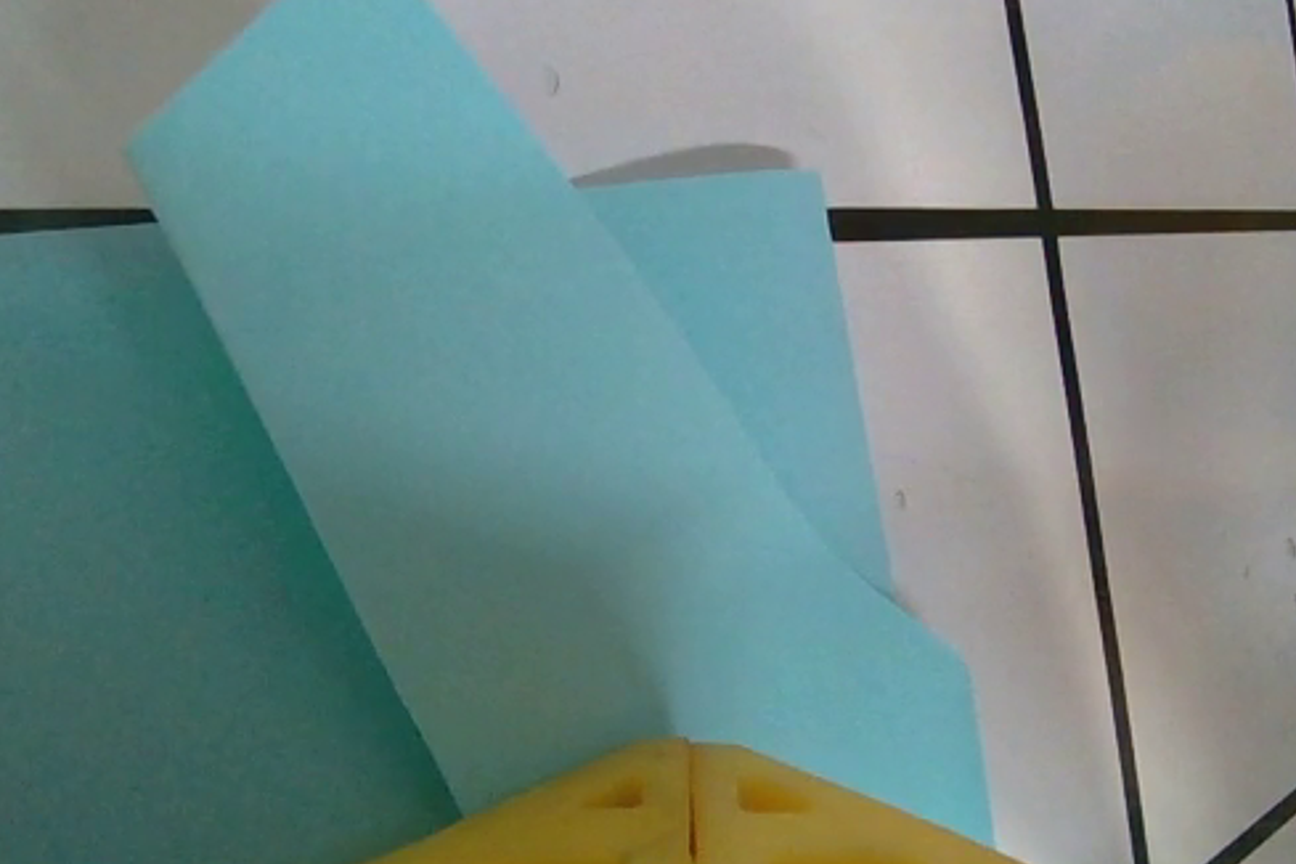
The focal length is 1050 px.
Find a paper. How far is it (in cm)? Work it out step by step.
Position in the image: (581, 571)
Edge pixels: (369, 627), (695, 364)
Apparent size = √((695 - 369)² + (627 - 364)²) = 419 px
Actual size ≈ 3.6 cm
Depth = focal length · actual size / apparent size = 1050 · 3.6 / 419 = 9.0 cm
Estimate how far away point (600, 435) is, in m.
0.089
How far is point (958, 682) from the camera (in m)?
0.123
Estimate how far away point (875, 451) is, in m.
0.121
